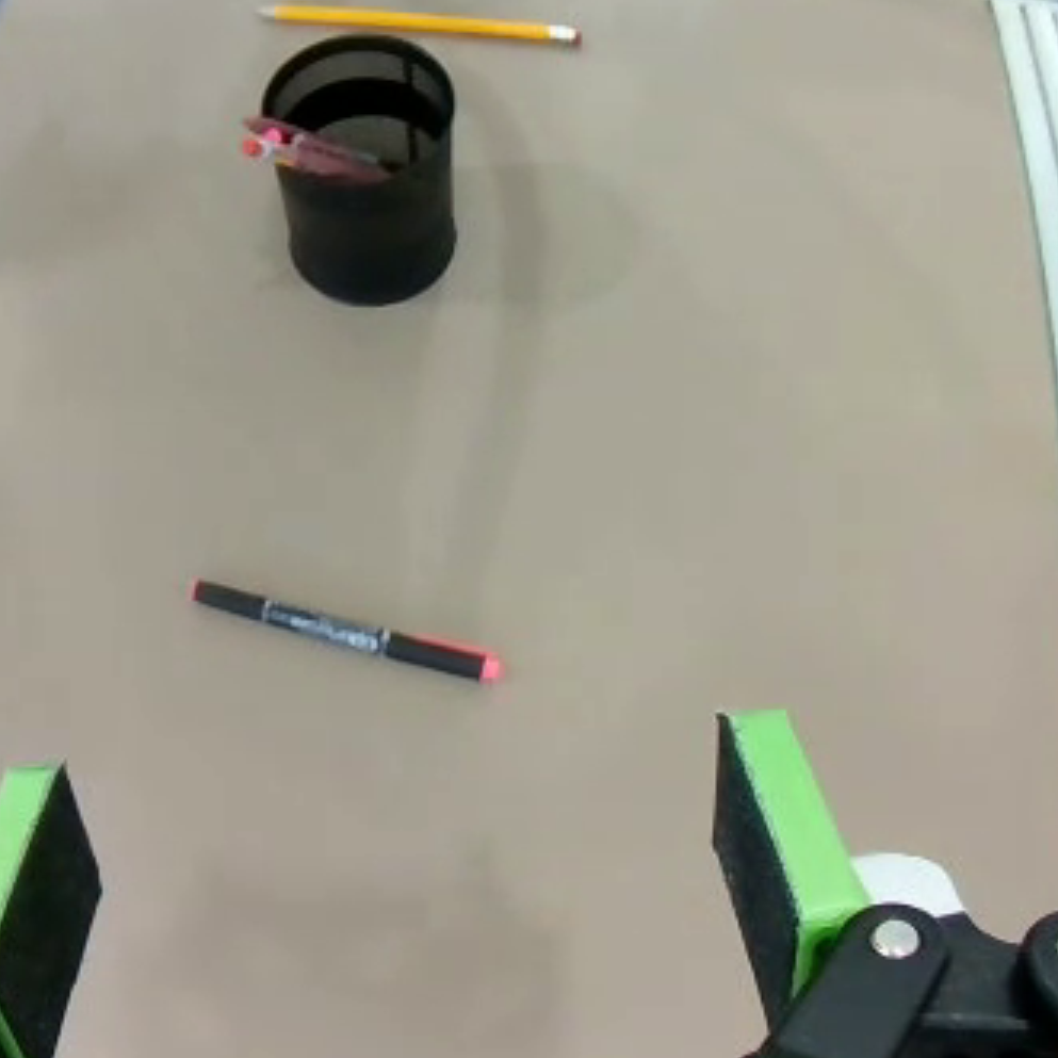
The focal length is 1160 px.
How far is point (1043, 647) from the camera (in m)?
0.46
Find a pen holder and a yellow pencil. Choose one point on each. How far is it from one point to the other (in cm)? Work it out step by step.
Pen holder: at (372, 244), depth ≈ 50.7 cm
Yellow pencil: at (282, 14), depth ≈ 62.7 cm
Difference in the image plane ≈ 16.5 cm
Depth difference = 62.7 - 50.7 = 12.0 cm
Total distance = √(difference in the image plane² + depth difference²) = √(16.5² + 12.0²) = 20.4 cm
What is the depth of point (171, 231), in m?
0.57
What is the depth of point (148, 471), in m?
0.52
